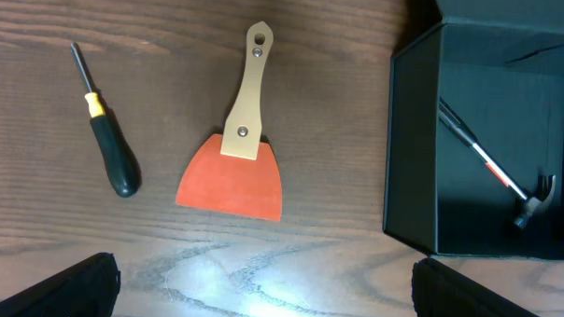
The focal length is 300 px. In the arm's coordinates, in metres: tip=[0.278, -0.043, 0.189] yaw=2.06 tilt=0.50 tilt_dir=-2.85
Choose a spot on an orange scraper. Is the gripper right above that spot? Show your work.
Orange scraper: pixel (231, 184)
Where the gripper would land: (245, 208)
Offset right in the image: about -0.013 m
Offset up in the image: about 0.023 m
Image right, in the arm's axes = (cos(yaw), sin(yaw)) = (cos(2.06), sin(2.06)) = (-0.470, 0.883)
Image up, in the arm's axes = (-sin(yaw), cos(yaw)) = (-0.883, -0.470)
Move = offset right * image right + offset up * image up = -0.013 * (-0.470, 0.883) + 0.023 * (-0.883, -0.470) = (-0.014, -0.022) m
Target = tip + move = (0.278, -0.043) + (-0.014, -0.022) = (0.264, -0.065) m
Length of the move = sqrt((-0.014)^2 + (-0.022)^2) = 0.026 m
Lined up (within 0.02 m)? 0.026 >= 0.02, so no
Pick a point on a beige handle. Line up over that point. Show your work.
Beige handle: pixel (243, 122)
Where the gripper would land: (245, 208)
Offset right in the image: about -0.002 m
Offset up in the image: about 0.079 m
Image right, in the arm's axes = (cos(yaw), sin(yaw)) = (cos(2.06), sin(2.06)) = (-0.470, 0.883)
Image up, in the arm's axes = (-sin(yaw), cos(yaw)) = (-0.883, -0.470)
Move = offset right * image right + offset up * image up = -0.002 * (-0.470, 0.883) + 0.079 * (-0.883, -0.470) = (-0.069, -0.039) m
Target = tip + move = (0.278, -0.043) + (-0.069, -0.039) = (0.209, -0.082) m
Length of the move = sqrt((-0.069)^2 + (-0.039)^2) = 0.079 m
Lined up before the move (within 0.02 m)? 0.079 >= 0.02, so no
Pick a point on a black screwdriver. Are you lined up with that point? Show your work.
Black screwdriver: pixel (119, 158)
Where the gripper would land: (245, 208)
Offset right in the image: about -0.111 m
Offset up in the image: about 0.044 m
Image right, in the arm's axes = (cos(yaw), sin(yaw)) = (cos(2.06), sin(2.06)) = (-0.470, 0.883)
Image up, in the arm's axes = (-sin(yaw), cos(yaw)) = (-0.883, -0.470)
Move = offset right * image right + offset up * image up = -0.111 * (-0.470, 0.883) + 0.044 * (-0.883, -0.470) = (0.013, -0.119) m
Target = tip + move = (0.278, -0.043) + (0.013, -0.119) = (0.291, -0.162) m
Length of the move = sqrt(0.013^2 + (-0.119)^2) = 0.120 m
Lined up (within 0.02 m)? 0.120 >= 0.02, so no
